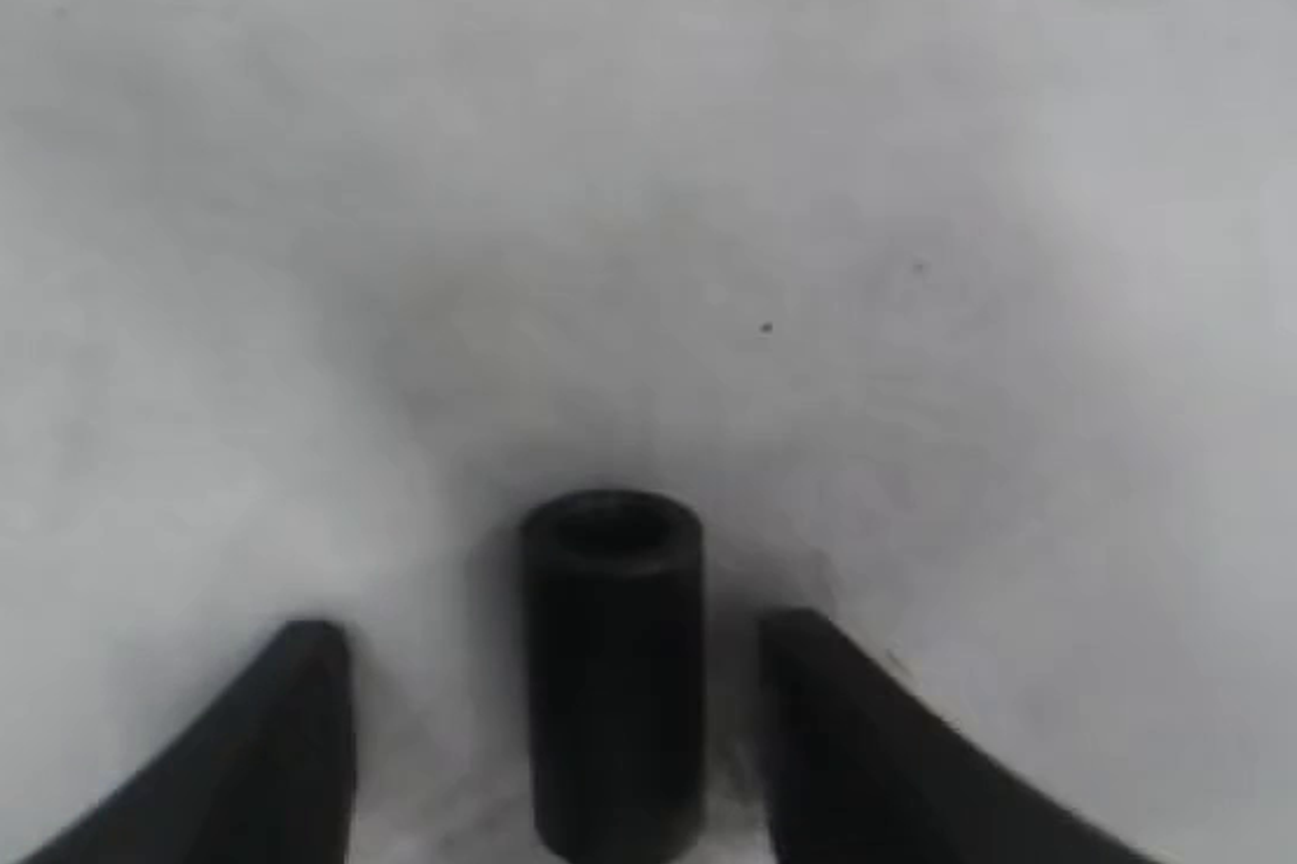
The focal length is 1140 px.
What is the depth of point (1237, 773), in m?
0.16
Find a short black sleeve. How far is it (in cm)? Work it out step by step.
Position in the image: (616, 675)
Edges: (528, 684), (706, 679)
Size in pixels = sqrt((706 - 528)^2 + (684 - 679)^2) = 178 px
Actual size: about 1.8 cm
Distance = focal length * actual size / size in pixels = 1140 * 1.8 / 178 = 11.5 cm
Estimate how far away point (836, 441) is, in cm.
12.9
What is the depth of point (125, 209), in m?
0.11
